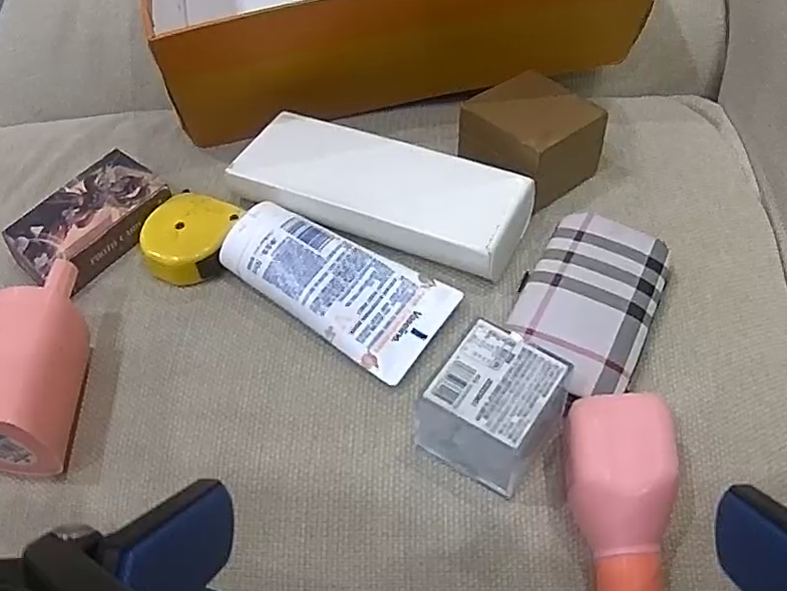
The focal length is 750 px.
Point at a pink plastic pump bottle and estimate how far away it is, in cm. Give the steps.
Position in the image: (622, 489)
Endpoints: (575, 528), (669, 528)
Size in the image = 669 - 575 = 94 px
True size ~ 3.4 cm
Depth = focal length * true size / size in the image = 750 * 3.4 / 94 = 27.1 cm
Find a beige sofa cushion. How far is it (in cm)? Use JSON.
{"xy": [250, 426], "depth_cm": 29.9}
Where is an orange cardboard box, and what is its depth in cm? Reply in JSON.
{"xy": [410, 35], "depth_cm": 37.5}
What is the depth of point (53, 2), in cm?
46.0
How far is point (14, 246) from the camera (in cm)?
32.3
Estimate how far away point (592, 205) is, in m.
0.39
